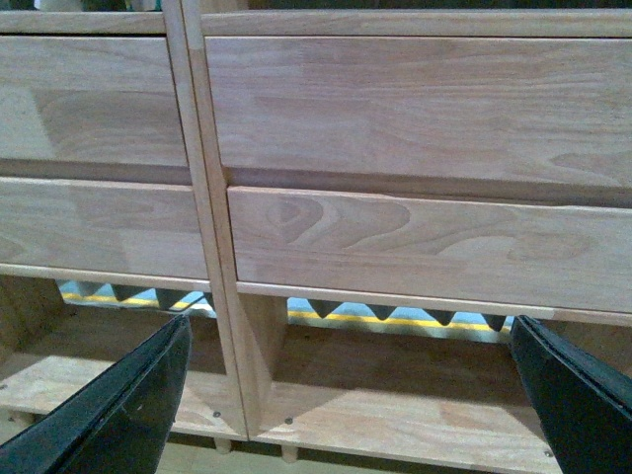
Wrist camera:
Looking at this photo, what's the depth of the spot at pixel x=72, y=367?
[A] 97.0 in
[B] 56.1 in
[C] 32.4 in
[C] 32.4 in
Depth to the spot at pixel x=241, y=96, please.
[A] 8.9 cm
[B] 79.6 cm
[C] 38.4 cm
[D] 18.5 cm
[C] 38.4 cm
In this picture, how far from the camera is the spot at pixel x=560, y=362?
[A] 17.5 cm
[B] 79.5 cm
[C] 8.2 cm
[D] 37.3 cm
[C] 8.2 cm
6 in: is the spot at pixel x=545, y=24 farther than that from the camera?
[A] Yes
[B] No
[A] Yes
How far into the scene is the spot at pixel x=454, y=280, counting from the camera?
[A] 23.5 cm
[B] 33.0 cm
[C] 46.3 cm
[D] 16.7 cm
[C] 46.3 cm
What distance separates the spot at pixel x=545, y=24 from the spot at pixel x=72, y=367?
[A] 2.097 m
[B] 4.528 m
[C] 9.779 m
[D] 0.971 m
[D] 0.971 m
